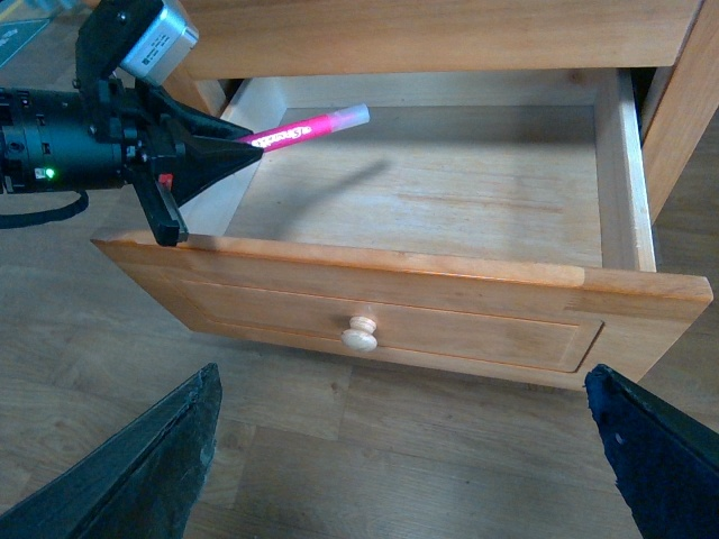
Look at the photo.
Query: From the wrist camera, does the drawer seen at 449,191 show up left or right of the gripper?
Result: right
Query: What's the camera's distance to the drawer seen at 449,191 (mm)? A rough figure will do.
Result: approximately 409 mm
Query: whats the distance gripper tips -> the marker seen at 309,128
Report lengths in mm. A rough figure will do.
Result: approximately 267 mm
Query: How far is the round knob seen at 360,332 laterally from where the fingertips are (mm)? A rough figure will do.
Result: 9 mm left
Query: Teleop check — nudging the hand 92 mm forward, would it still be short of the round knob seen at 360,332? True or false?
Result: true
